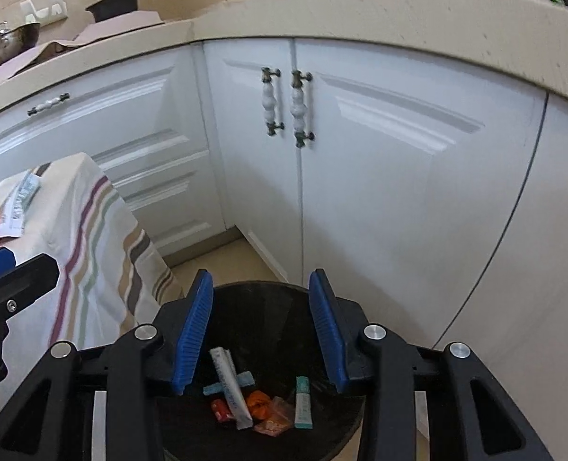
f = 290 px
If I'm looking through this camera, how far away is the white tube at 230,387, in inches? It's about 14.6 inches away.
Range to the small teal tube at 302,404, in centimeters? About 34.9 centimeters.
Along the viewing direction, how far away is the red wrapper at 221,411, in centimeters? It's 36.2 centimeters away.
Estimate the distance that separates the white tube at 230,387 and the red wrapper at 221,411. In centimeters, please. They're about 4.4 centimeters apart.
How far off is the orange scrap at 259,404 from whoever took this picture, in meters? Its depth is about 0.366 meters.
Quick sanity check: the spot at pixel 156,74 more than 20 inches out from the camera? Yes
